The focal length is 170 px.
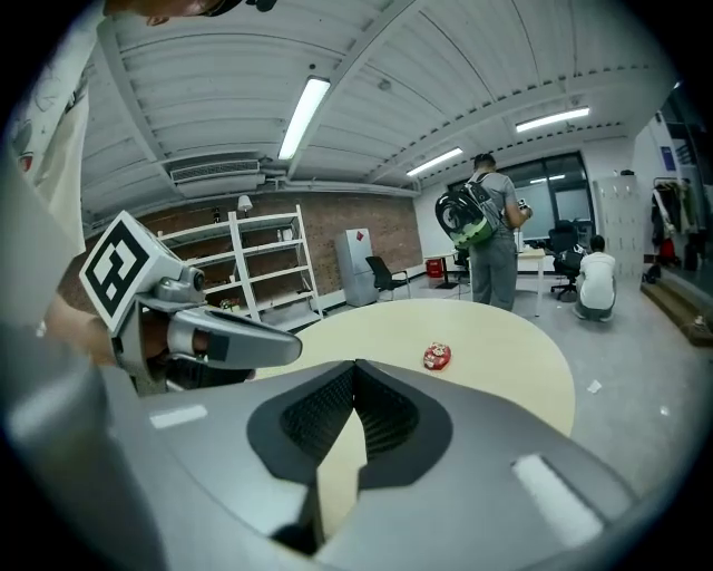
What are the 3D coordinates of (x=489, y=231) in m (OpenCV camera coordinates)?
(0.884, -0.326, 0.930)

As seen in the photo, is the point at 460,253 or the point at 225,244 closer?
the point at 225,244

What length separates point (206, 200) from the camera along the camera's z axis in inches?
83.66

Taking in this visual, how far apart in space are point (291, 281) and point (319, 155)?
2.333 meters

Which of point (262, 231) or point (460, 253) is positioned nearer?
point (262, 231)

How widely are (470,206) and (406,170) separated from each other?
3.436m

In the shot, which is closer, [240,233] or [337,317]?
[337,317]

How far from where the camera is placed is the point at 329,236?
3.479 metres

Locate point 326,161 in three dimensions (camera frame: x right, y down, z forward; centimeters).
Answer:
(-54.9, -222.2, 274.7)

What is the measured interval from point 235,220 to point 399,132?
2.832m

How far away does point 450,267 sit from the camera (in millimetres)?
4443

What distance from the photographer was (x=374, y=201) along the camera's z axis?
413.4 cm

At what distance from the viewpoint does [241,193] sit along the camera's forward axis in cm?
242.6

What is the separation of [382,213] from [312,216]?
6.389ft

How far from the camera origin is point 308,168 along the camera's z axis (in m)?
2.872

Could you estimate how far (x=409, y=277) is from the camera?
16.072ft

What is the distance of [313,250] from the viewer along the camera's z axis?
129.99 inches
